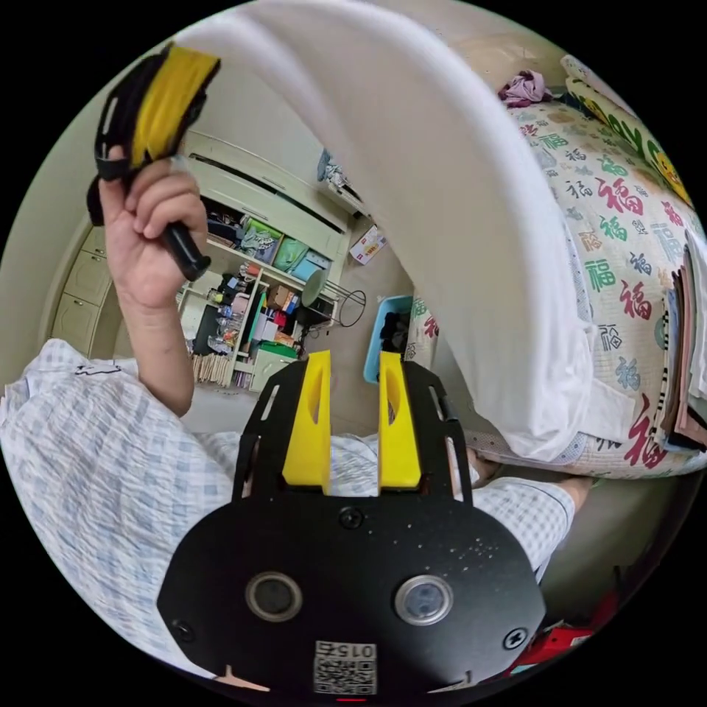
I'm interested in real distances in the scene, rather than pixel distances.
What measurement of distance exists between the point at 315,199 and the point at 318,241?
65.2cm

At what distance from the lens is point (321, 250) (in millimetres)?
2570

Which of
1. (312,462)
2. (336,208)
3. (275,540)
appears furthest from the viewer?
(336,208)

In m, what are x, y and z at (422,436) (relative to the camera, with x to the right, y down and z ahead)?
(0.025, 0.028, 0.072)

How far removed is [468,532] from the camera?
0.127 feet

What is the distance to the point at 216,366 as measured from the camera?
195.4 centimetres

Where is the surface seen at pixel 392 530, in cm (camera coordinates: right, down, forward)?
(1.0, 4.3, 4.2)

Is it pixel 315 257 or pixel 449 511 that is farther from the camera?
pixel 315 257

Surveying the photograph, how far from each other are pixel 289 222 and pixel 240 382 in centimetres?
207.1

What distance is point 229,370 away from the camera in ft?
6.62

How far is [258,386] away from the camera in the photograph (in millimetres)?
2170

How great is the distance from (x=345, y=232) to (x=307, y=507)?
3.32 meters

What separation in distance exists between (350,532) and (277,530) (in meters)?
0.02

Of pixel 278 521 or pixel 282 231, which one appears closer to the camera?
pixel 278 521

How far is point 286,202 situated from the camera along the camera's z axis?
2.16 meters

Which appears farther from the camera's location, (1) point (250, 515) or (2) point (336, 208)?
(2) point (336, 208)

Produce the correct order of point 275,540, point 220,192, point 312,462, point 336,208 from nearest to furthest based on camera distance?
point 275,540
point 312,462
point 220,192
point 336,208

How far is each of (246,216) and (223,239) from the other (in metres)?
0.43

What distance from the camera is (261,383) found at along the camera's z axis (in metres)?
2.18

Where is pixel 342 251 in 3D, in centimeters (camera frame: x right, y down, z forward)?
(-16.5, -155.5, 275.7)

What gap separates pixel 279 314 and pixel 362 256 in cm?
132.6

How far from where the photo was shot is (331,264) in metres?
2.68

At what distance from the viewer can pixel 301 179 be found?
7.133 ft
